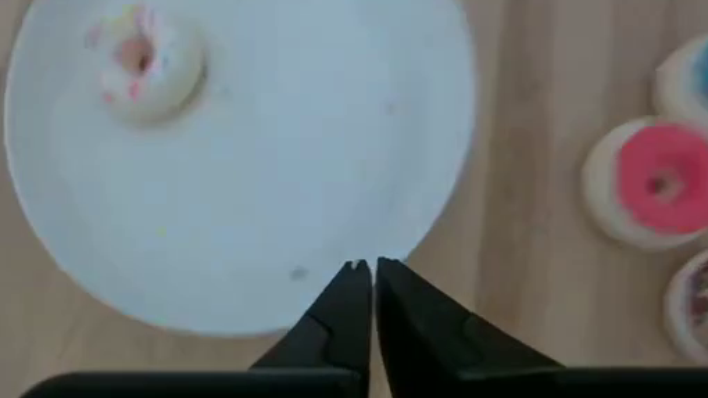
The camera sees pixel (550, 179) at a depth of 0.192m.
Pixel (61, 276) appears at a camera distance of 0.191m.
Comparing pixel (460, 312) and pixel (74, 182), the smaller distance from the camera belongs to pixel (460, 312).
Pixel (680, 171) appears at a camera distance of 0.170m.
From pixel (460, 312) to pixel (74, 182) it is 0.180m.
Pixel (640, 233) lies at roughly 0.171m from the camera.
